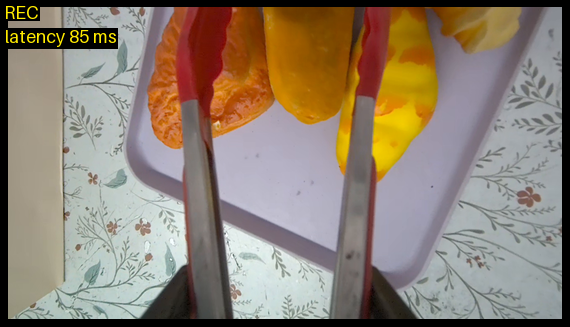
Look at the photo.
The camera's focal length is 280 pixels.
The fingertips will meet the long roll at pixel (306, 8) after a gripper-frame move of 1.8cm to the right, 6.9cm up and 11.4cm forward.
